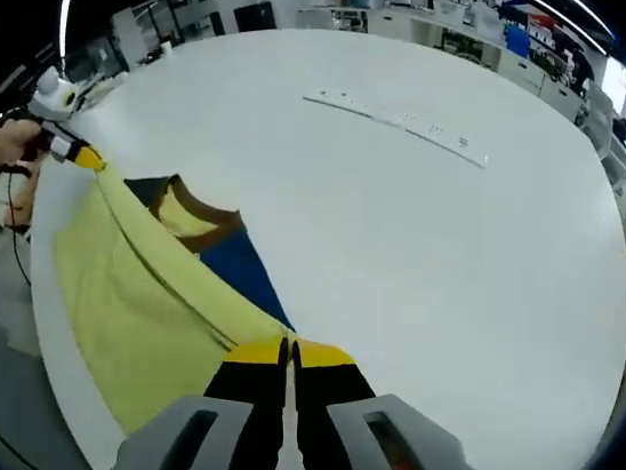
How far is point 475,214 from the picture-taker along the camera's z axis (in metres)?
0.207

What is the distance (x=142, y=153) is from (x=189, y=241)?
10.09 inches

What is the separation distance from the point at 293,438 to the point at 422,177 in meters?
0.262

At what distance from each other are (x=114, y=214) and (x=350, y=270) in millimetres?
285

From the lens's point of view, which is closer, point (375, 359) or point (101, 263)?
point (375, 359)

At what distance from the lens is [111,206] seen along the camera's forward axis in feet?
0.770

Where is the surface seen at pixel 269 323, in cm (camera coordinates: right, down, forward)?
(-2.8, 5.7, 14.9)

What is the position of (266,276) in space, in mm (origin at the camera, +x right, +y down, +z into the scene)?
(-36, 33, 188)

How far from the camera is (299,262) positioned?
7.74 inches

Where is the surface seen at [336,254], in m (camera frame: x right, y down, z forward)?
(0.019, 0.016, 0.198)

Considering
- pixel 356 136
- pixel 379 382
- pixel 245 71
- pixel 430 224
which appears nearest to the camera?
pixel 379 382

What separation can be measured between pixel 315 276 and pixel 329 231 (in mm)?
43

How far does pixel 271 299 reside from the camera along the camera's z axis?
0.579 feet

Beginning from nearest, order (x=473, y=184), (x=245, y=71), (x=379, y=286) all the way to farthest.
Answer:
1. (x=379, y=286)
2. (x=473, y=184)
3. (x=245, y=71)

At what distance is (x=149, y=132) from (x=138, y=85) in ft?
2.054

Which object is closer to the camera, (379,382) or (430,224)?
(379,382)

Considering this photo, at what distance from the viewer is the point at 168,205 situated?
23.8 cm

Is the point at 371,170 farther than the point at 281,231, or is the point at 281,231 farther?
the point at 371,170

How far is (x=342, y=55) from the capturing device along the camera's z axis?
0.479 m

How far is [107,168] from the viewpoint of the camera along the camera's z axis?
0.275 meters

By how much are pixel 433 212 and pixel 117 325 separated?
31.9cm

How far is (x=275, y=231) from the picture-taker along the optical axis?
0.215 m

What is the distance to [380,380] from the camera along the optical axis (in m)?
0.142
